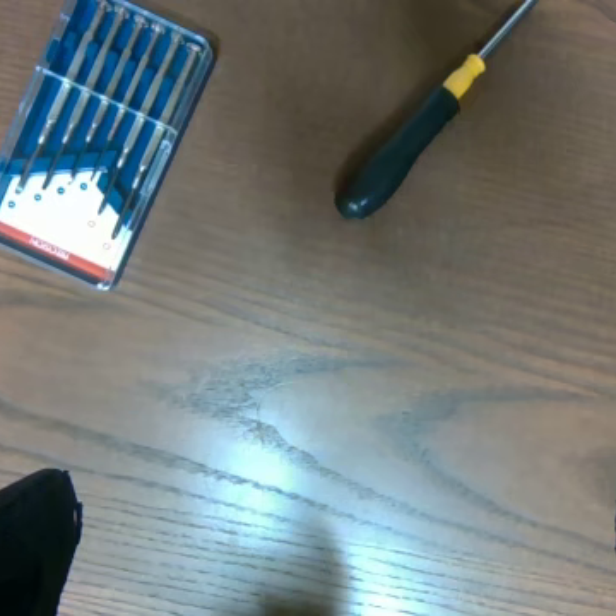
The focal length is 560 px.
[request] In the image from the wrist camera, what shift lines the gripper up on the yellow-collared screwdriver located at <372, 187>? Roughly is fine. Reply in plain English.
[reply] Before approaching the yellow-collared screwdriver located at <372, 187>, the arm must first move 10 mm to the right and 8 mm up.
[request] What depth does the camera see the yellow-collared screwdriver located at <372, 187> at? Roughly is fine. Reply in plain English.
[reply] In camera coordinates, the yellow-collared screwdriver located at <372, 187> has a depth of 263 mm.
